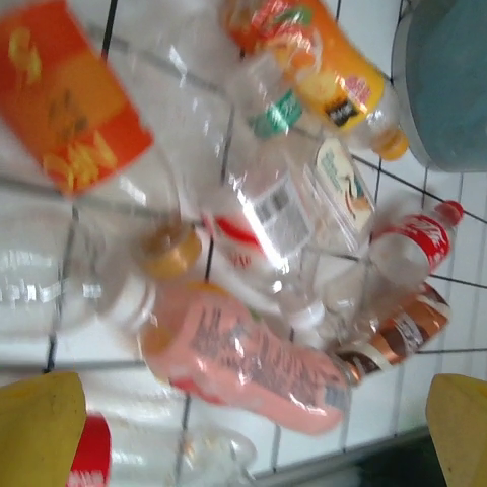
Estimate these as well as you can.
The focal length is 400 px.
Question: Split the photo with one vertical cut so the orange-labelled bottle at column 54, row 96 and the pink-labelled bottle at column 241, row 360 land in different parts: is the pink-labelled bottle at column 241, row 360 in the left or right part?
Answer: right

Question: If the photo were rotated 180 degrees, which side of the pink-labelled bottle at column 241, row 360 would the orange-labelled bottle at column 54, row 96 be on, left or right?
Answer: right

